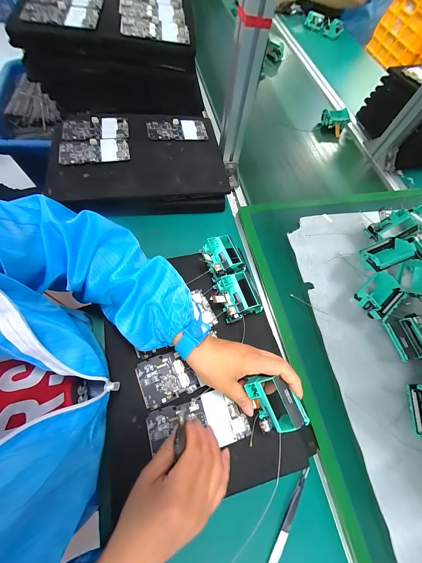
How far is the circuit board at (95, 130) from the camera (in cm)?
47.5
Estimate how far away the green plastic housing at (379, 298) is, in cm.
40.8
